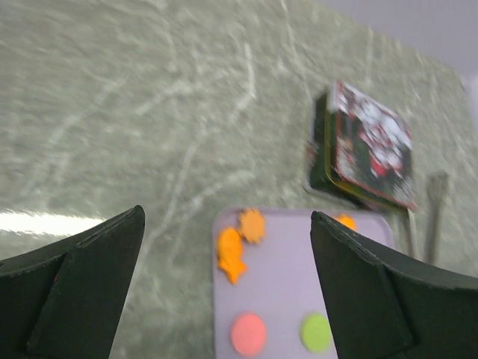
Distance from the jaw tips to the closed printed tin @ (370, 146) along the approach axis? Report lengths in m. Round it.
0.23 metres
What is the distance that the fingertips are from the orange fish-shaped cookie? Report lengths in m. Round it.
0.20 metres
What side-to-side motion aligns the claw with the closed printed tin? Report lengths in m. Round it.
0.20 metres right
